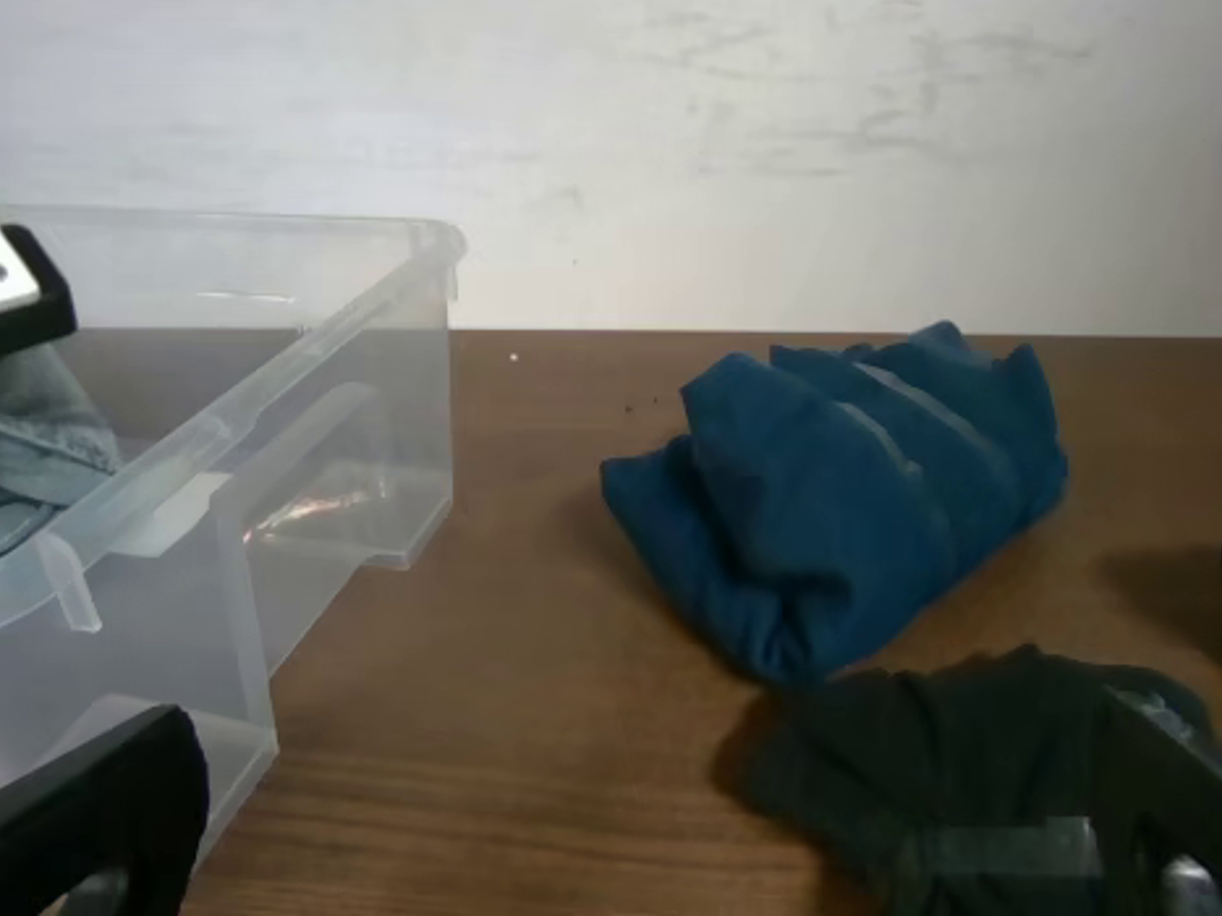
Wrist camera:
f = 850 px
Operator: Exceeds 5.9cm in width: the blue garment at 867,459?
A) Yes
B) No
Robot: A
Operator: Estimate, in the real 3D scene, the distance from the blue garment at 867,459 to the black garment at 909,755.
A) 10.1cm
B) 15.6cm
Robot: A
Operator: Find the depth of the blue garment at 867,459.
A) 13.9cm
B) 30.5cm
Robot: B
